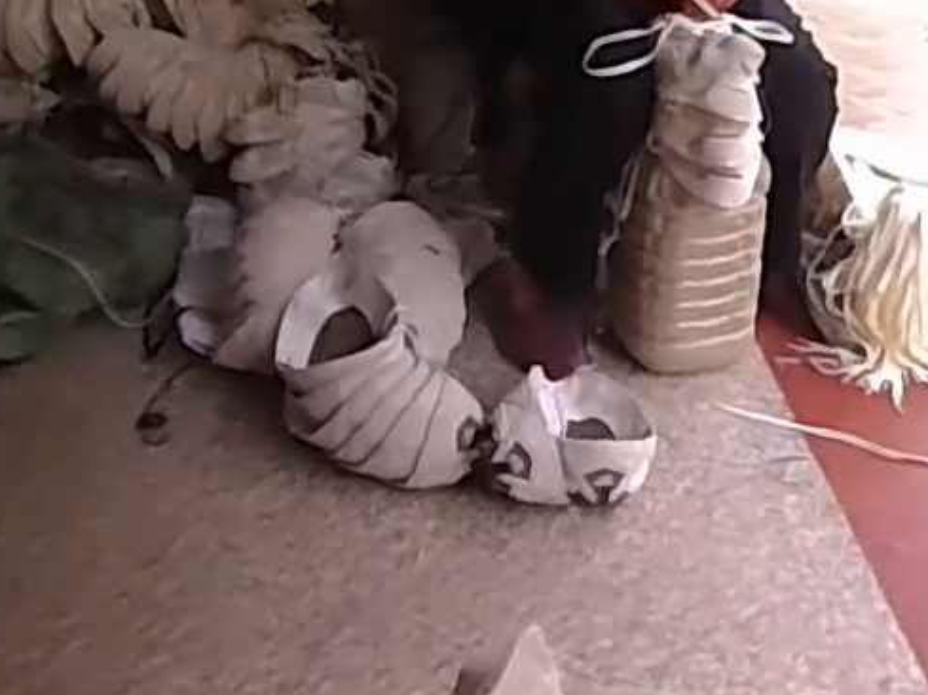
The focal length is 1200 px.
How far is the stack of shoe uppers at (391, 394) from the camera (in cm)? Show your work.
Opposite edges: (294, 294), (457, 484)
True size ≈ 29.6 cm
Apparent size = √((457 − 294)² + (484 − 294)²) = 250 px
Distance = focal length × true size ÷ apparent size = 1200 × 29.6 ÷ 250 = 142.1 cm
